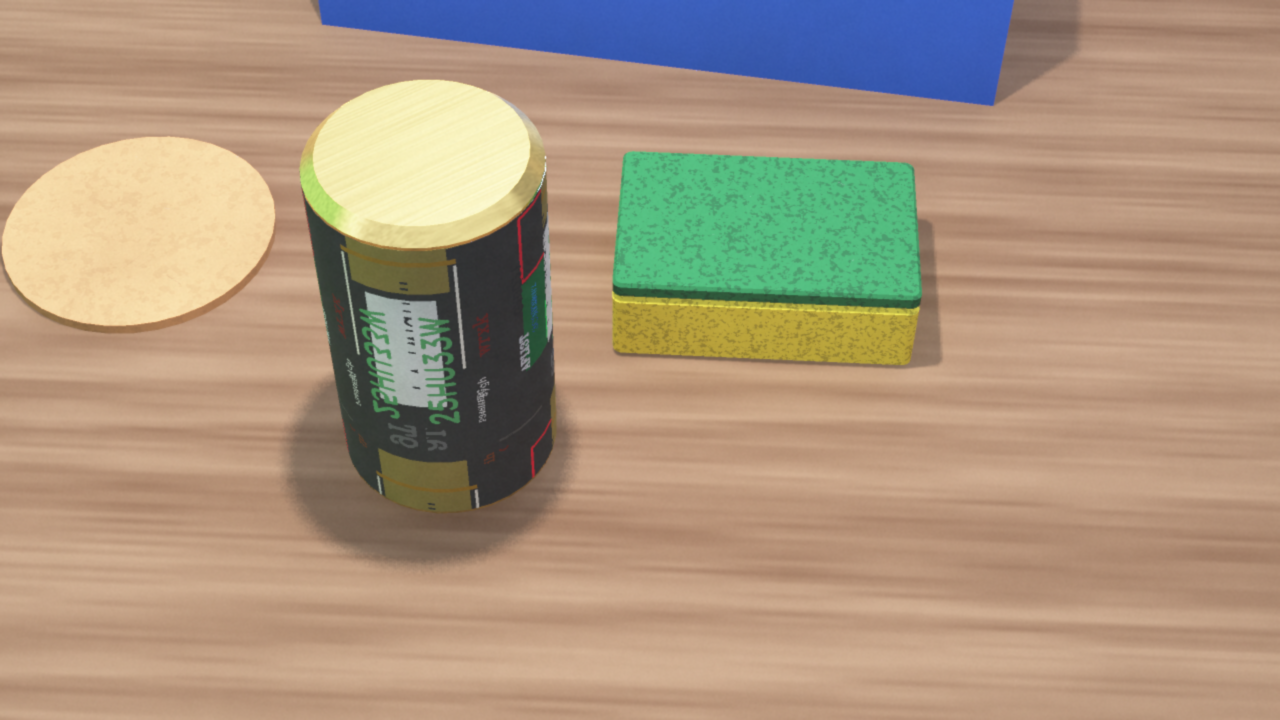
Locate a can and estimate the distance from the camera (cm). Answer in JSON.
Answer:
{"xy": [436, 290], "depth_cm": 49.5}

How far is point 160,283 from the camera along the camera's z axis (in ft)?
2.071

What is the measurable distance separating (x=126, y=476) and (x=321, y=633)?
88 mm

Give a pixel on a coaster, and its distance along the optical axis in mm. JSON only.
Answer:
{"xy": [139, 235], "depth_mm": 646}

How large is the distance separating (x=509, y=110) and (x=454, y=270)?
51 mm

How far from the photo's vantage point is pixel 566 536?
568 mm

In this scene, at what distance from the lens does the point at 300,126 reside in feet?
2.264

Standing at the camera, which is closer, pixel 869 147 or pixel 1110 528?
pixel 1110 528

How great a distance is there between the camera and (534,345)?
1.759 ft

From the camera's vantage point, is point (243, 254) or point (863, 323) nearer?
point (863, 323)

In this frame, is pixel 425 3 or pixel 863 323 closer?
pixel 863 323

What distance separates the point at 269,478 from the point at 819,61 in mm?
262

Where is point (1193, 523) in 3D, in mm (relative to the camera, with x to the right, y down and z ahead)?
(169, 50, 573)

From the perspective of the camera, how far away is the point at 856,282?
1.944 feet

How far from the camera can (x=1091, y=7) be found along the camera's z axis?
740 millimetres

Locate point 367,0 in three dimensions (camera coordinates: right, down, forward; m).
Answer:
(-0.104, -0.137, 0.716)

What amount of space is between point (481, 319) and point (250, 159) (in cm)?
20.5

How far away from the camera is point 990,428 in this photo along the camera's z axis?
597 millimetres

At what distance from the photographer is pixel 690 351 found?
0.613m
